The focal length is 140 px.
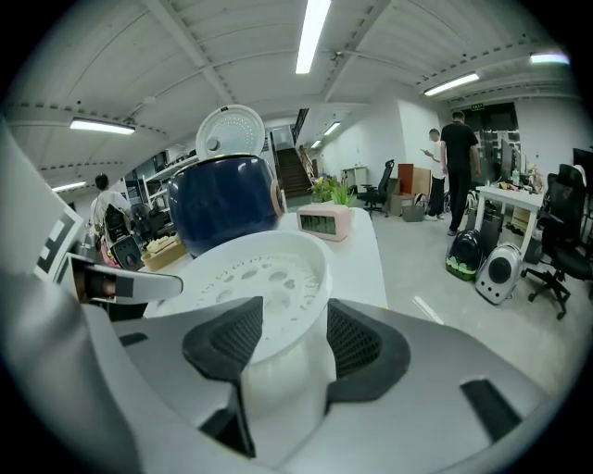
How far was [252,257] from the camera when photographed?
23.2 centimetres

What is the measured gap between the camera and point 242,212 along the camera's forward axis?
0.831ft

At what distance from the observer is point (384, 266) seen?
4.179 feet

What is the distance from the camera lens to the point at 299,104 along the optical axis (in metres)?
2.45

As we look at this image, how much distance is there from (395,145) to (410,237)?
2.07 meters

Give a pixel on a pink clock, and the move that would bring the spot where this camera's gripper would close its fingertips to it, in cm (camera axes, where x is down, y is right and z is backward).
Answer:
(325, 222), offset (-7.4, 7.2, -20.4)

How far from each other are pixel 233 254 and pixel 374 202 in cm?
282.9

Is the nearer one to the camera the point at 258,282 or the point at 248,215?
the point at 258,282

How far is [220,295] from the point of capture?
0.18 meters

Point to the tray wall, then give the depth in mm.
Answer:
(259,279), 191 mm

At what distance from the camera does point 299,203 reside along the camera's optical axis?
14.706 ft

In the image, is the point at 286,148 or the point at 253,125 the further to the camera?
the point at 286,148

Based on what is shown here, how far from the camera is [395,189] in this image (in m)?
2.43

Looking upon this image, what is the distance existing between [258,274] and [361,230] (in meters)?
0.28

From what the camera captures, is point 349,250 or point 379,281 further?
point 349,250

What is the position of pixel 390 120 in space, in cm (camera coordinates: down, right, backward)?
(-233.6, 196.6, -213.2)

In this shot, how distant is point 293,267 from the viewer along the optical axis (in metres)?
0.16

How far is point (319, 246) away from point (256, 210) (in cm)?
17.7

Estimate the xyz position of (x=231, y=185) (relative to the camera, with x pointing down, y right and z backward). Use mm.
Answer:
(-85, -120, -235)
